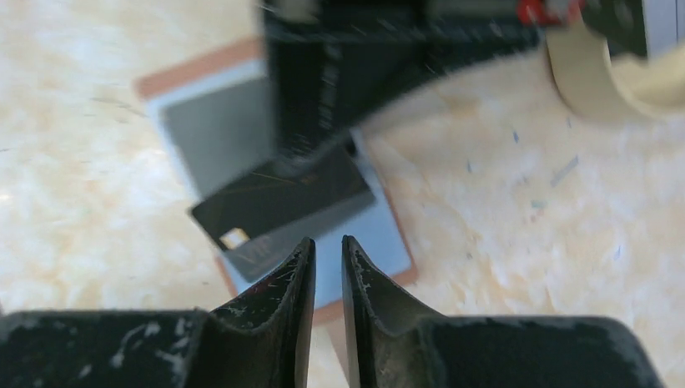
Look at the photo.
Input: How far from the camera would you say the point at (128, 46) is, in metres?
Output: About 0.187 metres.
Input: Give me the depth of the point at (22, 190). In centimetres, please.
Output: The camera is 18.6 centimetres from the point at (22, 190).
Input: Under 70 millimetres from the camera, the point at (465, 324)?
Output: Yes
